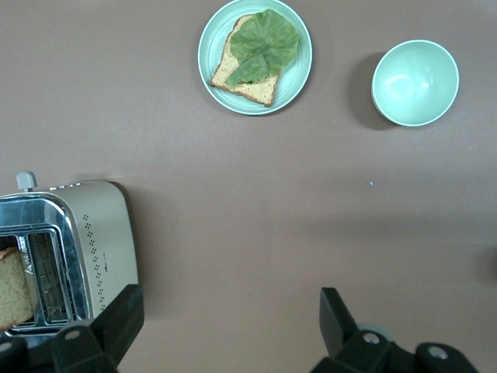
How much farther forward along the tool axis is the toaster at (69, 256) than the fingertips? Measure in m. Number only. 0.258
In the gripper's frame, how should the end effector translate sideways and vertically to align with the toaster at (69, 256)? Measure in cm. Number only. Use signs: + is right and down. (-24.9, 5.5)
